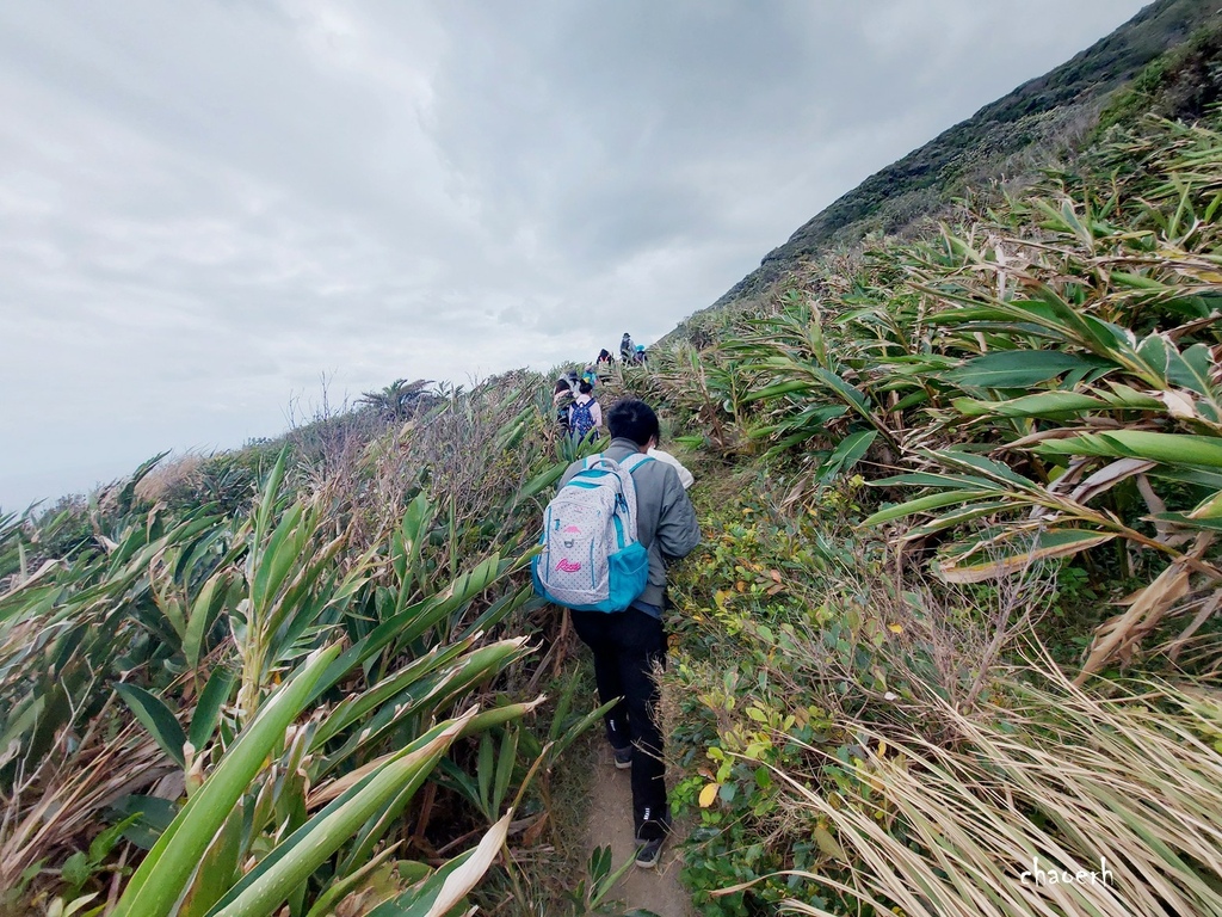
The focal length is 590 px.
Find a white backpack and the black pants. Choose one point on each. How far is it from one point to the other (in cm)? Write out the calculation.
White backpack: at (593, 540), depth ≈ 184.0 cm
Black pants: at (639, 701), depth ≈ 196.9 cm
Gap across the image ≈ 57.9 cm
Depth gap = 196.9 − 184.0 = 12.9 cm
Total distance = √(gap across the image² + depth gap²) = √(57.9² + 12.9²) = 59.3 cm
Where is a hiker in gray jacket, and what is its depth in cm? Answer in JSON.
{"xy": [641, 622], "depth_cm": 196.5}
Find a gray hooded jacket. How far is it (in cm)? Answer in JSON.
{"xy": [656, 515], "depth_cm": 202.7}
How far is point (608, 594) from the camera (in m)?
1.840
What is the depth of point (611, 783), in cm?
218.0
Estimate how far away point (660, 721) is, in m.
1.965
